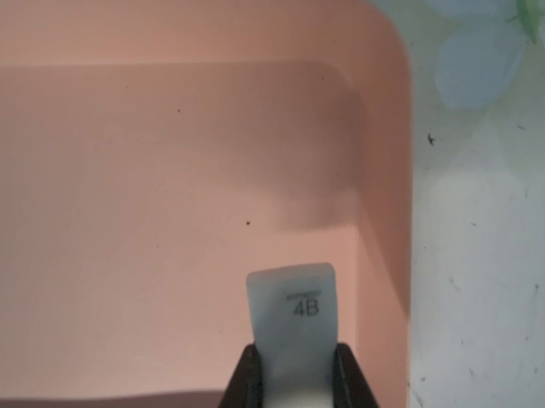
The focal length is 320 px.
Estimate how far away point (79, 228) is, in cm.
14.1
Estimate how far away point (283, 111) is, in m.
0.141
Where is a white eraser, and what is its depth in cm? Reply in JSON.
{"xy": [293, 308], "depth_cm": 8.4}
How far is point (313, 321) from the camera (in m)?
0.085
